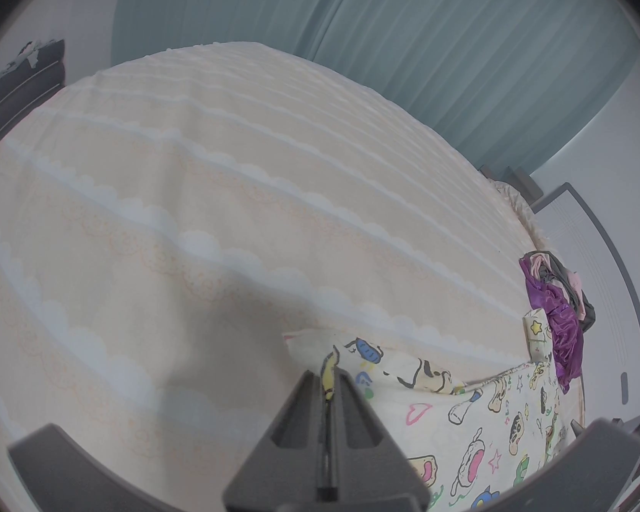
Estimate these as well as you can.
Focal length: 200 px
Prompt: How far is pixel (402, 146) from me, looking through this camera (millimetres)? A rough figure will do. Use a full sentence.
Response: The distance from the camera to pixel (402, 146) is 365 mm.

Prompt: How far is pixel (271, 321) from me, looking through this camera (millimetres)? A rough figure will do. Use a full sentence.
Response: The distance from the camera to pixel (271, 321) is 100 mm.

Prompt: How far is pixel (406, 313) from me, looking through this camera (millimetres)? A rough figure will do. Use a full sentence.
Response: The distance from the camera to pixel (406, 313) is 139 mm.

